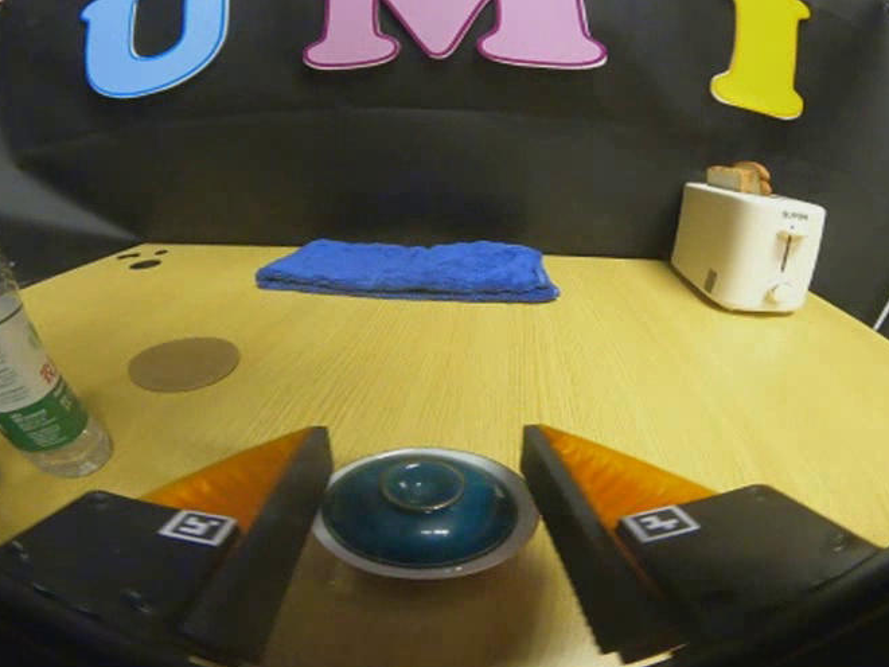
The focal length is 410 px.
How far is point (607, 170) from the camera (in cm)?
47.3
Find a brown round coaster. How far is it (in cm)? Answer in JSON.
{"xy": [182, 362], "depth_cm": 29.0}
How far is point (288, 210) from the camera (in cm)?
57.2
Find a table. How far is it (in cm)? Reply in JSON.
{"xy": [705, 374], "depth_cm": 26.6}
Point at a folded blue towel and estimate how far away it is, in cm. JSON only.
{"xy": [406, 272], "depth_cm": 45.3}
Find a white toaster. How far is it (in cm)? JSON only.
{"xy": [747, 246], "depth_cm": 32.8}
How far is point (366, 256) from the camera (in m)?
0.50
